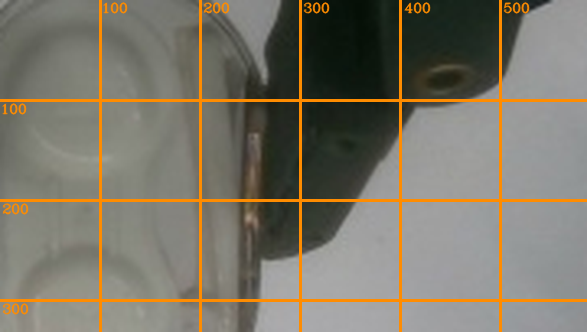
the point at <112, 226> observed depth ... 77 millimeters
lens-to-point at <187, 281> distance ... 80 millimeters
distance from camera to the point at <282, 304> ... 239 millimeters
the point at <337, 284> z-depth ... 240 millimeters
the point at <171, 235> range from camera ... 79 millimeters
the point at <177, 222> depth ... 79 millimeters
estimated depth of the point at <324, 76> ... 70 millimeters
